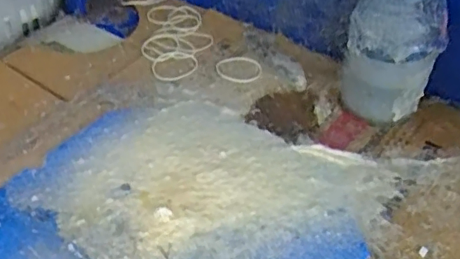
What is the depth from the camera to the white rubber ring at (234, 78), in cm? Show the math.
Edges: (215, 70), (262, 70)
Actual size across the line of sight ≈ 5.4 cm
Size in the image = 262 − 215 = 47 px
Focal length ≈ 520 px
Depth = focal length × actual size ÷ size in the image = 520 × 5.4 ÷ 47 = 59.7 cm
